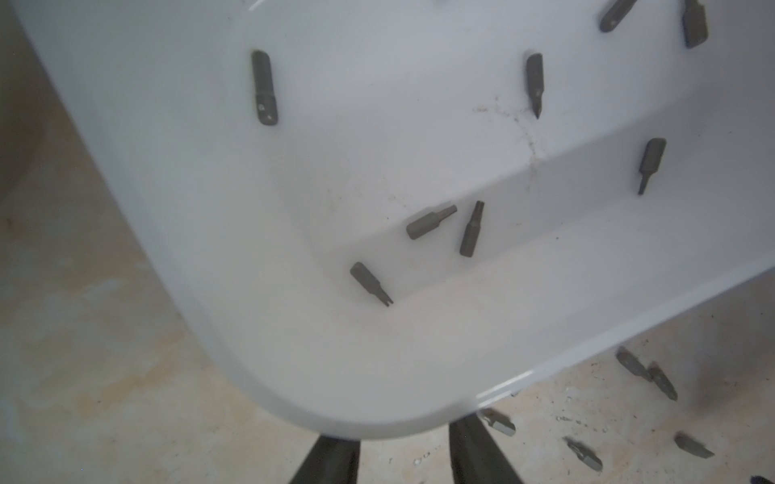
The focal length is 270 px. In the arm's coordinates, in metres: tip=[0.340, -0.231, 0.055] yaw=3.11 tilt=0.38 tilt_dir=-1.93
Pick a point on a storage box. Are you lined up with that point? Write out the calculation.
Storage box: at (377, 125)
Going straight down, the gripper lands at: (383, 349)
Error right in the picture ≈ -0.002 m
Error up in the picture ≈ 0.098 m
Picture right, in the arm's axes = (cos(yaw), sin(yaw)) = (cos(3.11), sin(3.11)) = (-1.000, 0.032)
Picture up, in the arm's axes = (-sin(yaw), cos(yaw)) = (-0.032, -1.000)
Move = error right × picture right + error up × picture up = -0.002 × (-1.000, 0.032) + 0.098 × (-0.032, -1.000) = (-0.001, -0.098) m
New position = tip + move = (0.340, -0.231) + (-0.001, -0.098) = (0.339, -0.329) m
Distance to move = √((-0.001)² + (-0.098)²) = 0.098 m
Lined up (within 0.02 m)? 0.098 ≥ 0.02, so no
